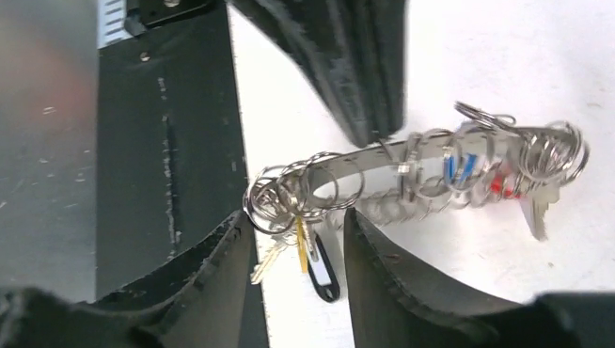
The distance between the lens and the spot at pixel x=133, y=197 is 12.0 inches.
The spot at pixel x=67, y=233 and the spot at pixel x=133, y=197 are 2.4 inches apart.
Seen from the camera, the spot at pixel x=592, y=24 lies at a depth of 10.5 inches.
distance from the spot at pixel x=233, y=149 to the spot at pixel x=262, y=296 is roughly 4.2 inches
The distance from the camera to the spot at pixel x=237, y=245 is 4.5 inches.
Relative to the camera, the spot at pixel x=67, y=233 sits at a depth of 12.2 inches.
